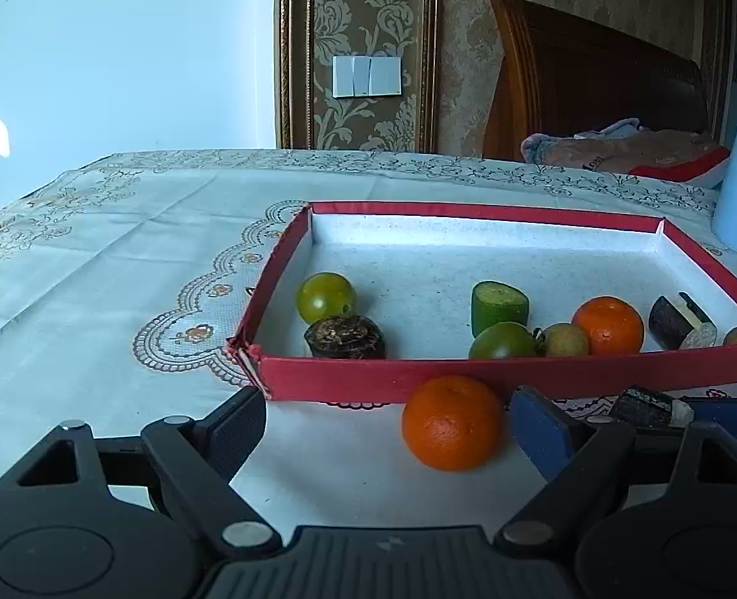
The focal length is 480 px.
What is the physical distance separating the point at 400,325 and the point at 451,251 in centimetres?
11.0

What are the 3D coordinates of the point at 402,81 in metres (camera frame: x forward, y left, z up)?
(1.017, -0.074, 0.499)

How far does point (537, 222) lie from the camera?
37.3cm

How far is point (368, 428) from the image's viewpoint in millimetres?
213

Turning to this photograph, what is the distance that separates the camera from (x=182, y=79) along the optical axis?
0.803m

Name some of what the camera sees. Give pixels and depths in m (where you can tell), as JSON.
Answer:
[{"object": "loose orange", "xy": [451, 423], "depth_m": 0.179}, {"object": "floral lace cloth", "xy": [75, 250]}, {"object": "red-rimmed white tray", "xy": [515, 373], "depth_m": 0.207}]

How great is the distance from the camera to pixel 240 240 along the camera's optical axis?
0.396 metres

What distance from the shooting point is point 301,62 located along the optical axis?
0.863m

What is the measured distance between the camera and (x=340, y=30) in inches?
34.66

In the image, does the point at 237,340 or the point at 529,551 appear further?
the point at 237,340

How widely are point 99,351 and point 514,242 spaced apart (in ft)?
1.040

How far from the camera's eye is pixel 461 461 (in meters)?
0.179

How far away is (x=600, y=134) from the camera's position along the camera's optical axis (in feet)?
4.408

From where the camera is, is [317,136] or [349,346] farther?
[317,136]

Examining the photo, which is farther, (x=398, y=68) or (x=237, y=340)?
(x=398, y=68)

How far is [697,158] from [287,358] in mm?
1736

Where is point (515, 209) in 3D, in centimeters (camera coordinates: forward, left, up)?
(37.1, -11.9, 7.2)

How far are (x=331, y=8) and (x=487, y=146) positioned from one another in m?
0.618
